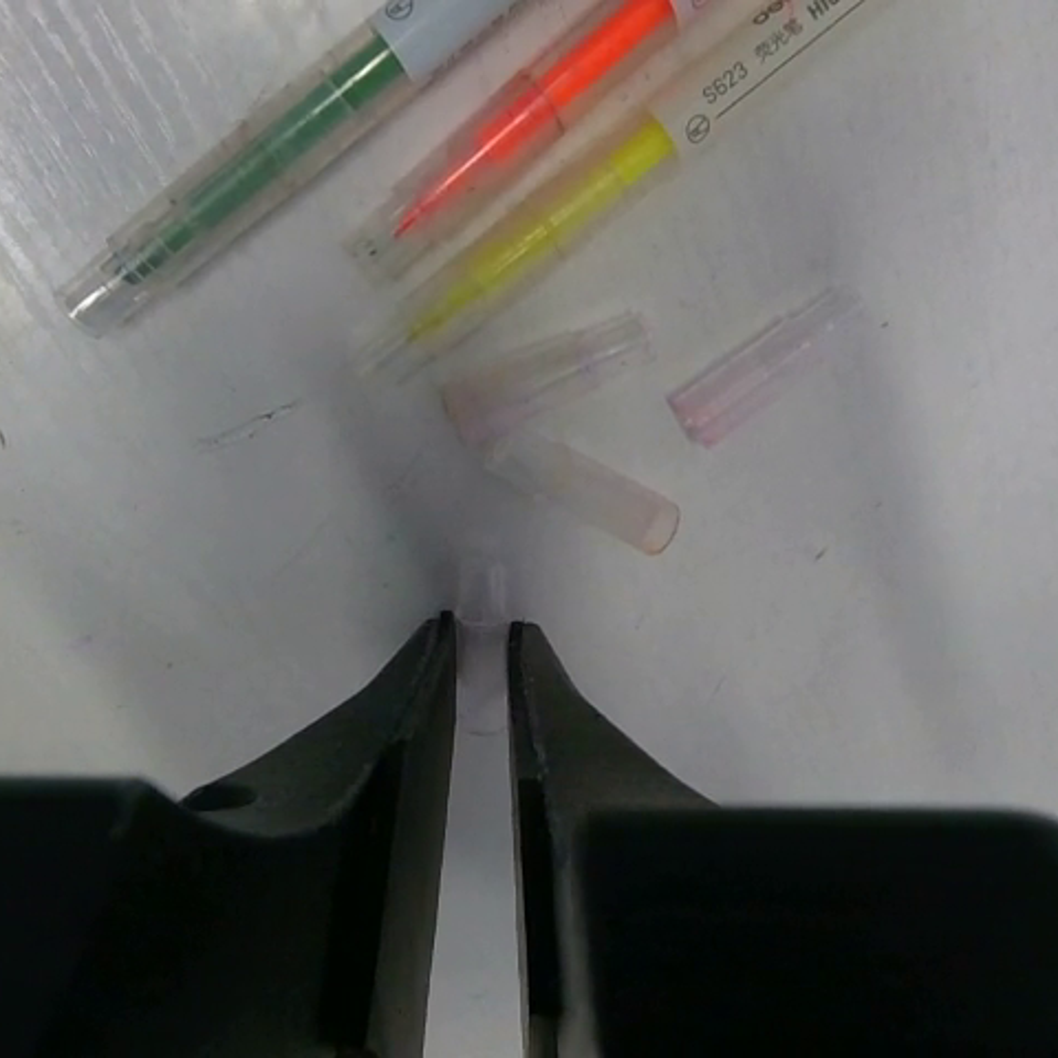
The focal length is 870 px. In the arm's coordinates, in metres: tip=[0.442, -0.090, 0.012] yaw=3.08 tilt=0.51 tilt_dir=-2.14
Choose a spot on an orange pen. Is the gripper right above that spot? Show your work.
Orange pen: at (545, 100)
Spot straight below the gripper: (476, 627)
Gap right in the image: about 0.010 m
Gap up in the image: about 0.084 m
Image right, in the arm's axes = (cos(yaw), sin(yaw)) = (cos(3.08), sin(3.08)) = (-0.998, 0.062)
Image up, in the arm's axes = (-sin(yaw), cos(yaw)) = (-0.062, -0.998)
Move = gap right * image right + gap up * image up = 0.010 * (-0.998, 0.062) + 0.084 * (-0.062, -0.998) = (-0.015, -0.083) m
New position = tip + move = (0.442, -0.090) + (-0.015, -0.083) = (0.427, -0.173) m
Length of the move = sqrt((-0.015)^2 + (-0.083)^2) = 0.084 m
Lined up (within 0.02 m)? 0.084 >= 0.02, so no
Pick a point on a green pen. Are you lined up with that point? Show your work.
Green pen: at (382, 65)
Spot straight below the gripper: (476, 627)
Gap right in the image: about -0.011 m
Gap up in the image: about 0.087 m
Image right, in the arm's axes = (cos(yaw), sin(yaw)) = (cos(3.08), sin(3.08)) = (-0.998, 0.062)
Image up, in the arm's axes = (-sin(yaw), cos(yaw)) = (-0.062, -0.998)
Move = gap right * image right + gap up * image up = -0.011 * (-0.998, 0.062) + 0.087 * (-0.062, -0.998) = (0.006, -0.088) m
New position = tip + move = (0.442, -0.090) + (0.006, -0.088) = (0.448, -0.178) m
Length of the move = sqrt(0.006^2 + (-0.088)^2) = 0.088 m
Lined up (within 0.02 m)? 0.088 >= 0.02, so no
